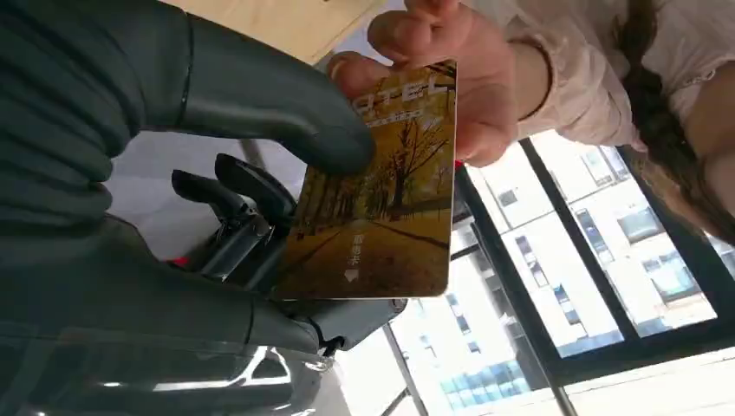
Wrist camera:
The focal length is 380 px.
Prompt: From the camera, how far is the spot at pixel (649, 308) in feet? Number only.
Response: 9.1

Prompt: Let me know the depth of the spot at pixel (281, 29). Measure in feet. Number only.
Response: 1.6

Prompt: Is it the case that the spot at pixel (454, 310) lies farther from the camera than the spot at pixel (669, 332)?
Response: Yes

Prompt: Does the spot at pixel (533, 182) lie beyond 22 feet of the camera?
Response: No

